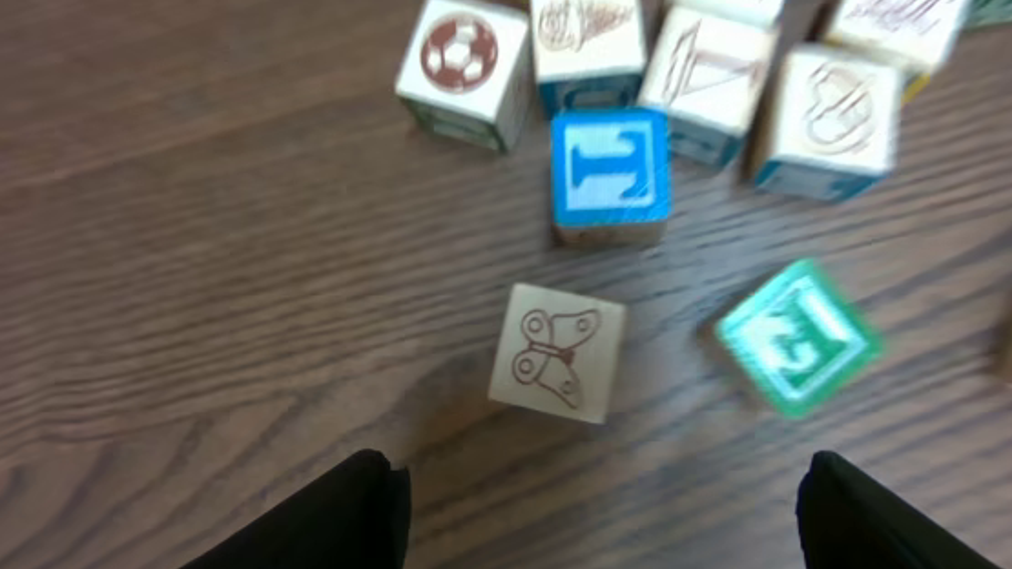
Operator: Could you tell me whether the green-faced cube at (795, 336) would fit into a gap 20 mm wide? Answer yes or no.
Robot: No.
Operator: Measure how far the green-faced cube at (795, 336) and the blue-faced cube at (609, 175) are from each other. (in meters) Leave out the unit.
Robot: 0.061
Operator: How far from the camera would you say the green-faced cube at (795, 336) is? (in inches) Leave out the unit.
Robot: 5.7
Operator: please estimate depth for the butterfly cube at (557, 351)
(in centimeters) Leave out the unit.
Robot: 14.9
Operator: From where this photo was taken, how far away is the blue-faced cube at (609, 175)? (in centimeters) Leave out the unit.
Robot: 15.3
